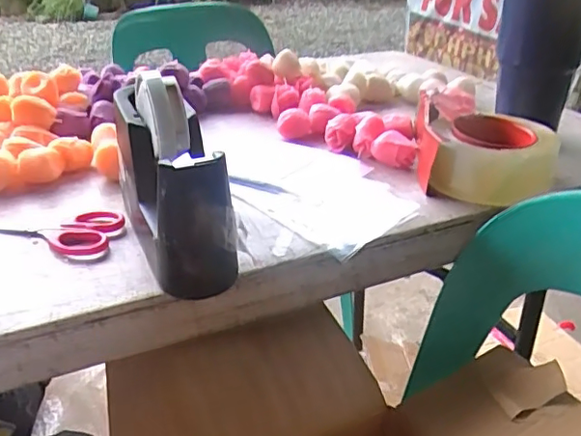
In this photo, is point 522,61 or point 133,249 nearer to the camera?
point 133,249

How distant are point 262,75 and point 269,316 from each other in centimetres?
44.0

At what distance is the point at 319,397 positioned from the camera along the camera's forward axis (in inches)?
18.09

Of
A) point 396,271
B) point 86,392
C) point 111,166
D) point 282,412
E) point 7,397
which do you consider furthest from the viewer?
point 86,392

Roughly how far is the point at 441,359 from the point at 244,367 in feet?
0.678

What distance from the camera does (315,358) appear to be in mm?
465

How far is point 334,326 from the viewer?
47.9 centimetres

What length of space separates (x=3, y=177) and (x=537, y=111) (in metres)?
0.578

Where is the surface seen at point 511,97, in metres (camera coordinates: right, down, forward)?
(0.266, -0.145, 0.687)

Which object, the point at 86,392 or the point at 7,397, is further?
the point at 86,392

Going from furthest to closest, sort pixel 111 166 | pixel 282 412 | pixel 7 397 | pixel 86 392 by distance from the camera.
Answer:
pixel 86 392
pixel 7 397
pixel 111 166
pixel 282 412

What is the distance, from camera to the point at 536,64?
65.3 centimetres

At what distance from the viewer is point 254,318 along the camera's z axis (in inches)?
17.74

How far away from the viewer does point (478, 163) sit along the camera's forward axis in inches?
21.32

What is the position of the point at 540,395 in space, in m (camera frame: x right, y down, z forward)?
(0.201, 0.143, 0.458)

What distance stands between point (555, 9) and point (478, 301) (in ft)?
1.113

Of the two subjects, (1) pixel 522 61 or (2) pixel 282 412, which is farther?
(1) pixel 522 61

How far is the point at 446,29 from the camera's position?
8.701 ft

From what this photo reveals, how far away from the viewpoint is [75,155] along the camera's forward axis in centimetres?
57.7

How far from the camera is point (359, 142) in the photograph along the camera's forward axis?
631mm

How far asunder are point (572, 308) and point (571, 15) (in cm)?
103.0

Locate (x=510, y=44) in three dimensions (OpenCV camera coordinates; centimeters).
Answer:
(25.4, -20.1, 66.0)

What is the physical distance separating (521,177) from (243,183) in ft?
0.866
